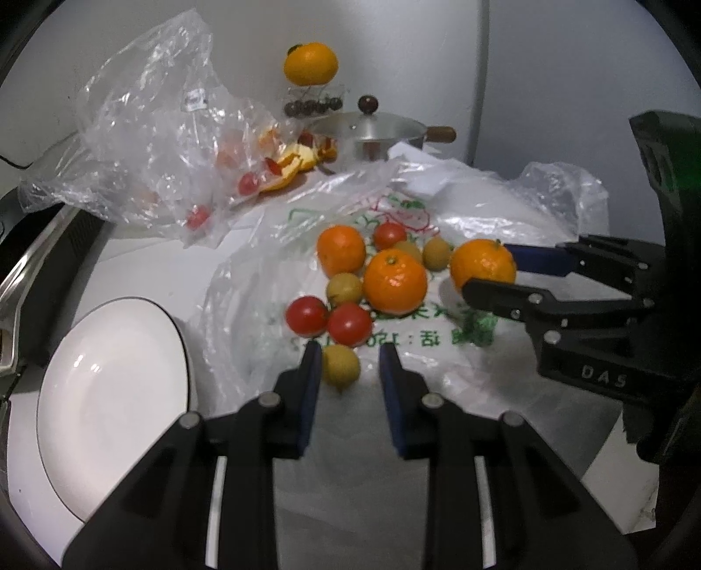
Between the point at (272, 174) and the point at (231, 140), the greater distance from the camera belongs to the point at (272, 174).
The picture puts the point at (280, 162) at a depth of 0.329 metres.
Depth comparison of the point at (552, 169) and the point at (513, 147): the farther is the point at (513, 147).
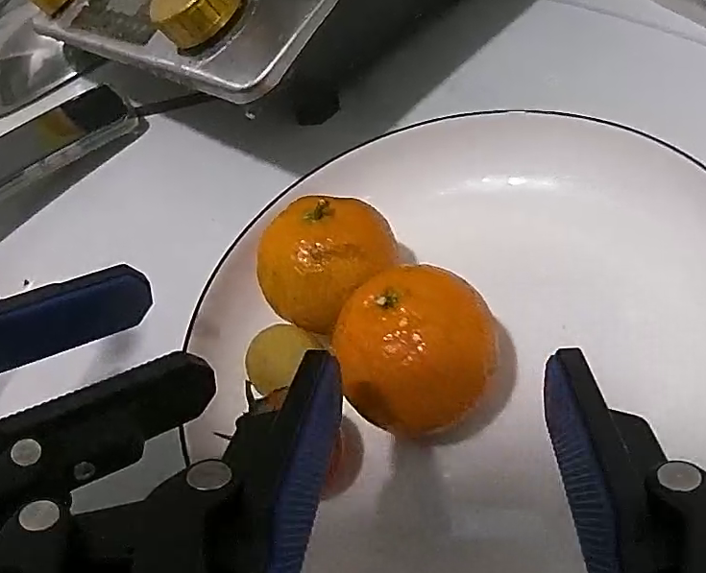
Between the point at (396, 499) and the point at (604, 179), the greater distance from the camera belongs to the point at (604, 179).
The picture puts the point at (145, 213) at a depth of 0.283 metres.
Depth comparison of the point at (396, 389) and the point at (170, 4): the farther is the point at (170, 4).
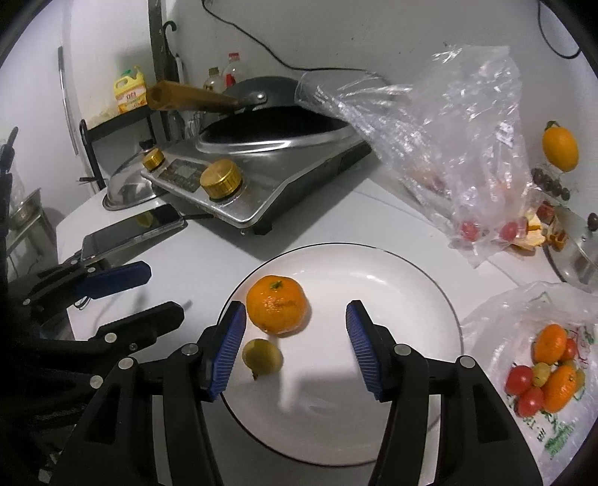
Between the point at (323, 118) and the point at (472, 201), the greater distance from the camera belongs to the point at (323, 118).
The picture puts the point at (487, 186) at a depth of 0.195 metres.
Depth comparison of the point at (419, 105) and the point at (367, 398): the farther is the point at (419, 105).
